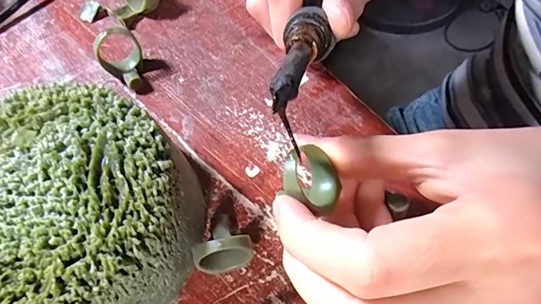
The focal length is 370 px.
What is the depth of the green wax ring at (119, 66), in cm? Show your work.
Edge pixels: (99, 33), (140, 86)
True size ≈ 3.6 cm
Size in pixels = sqrt((140 - 99)^2 + (86 - 33)^2) = 67 px
Distance from the camera = focal length * true size / size in pixels = 370 * 3.6 / 67 = 19.9 cm
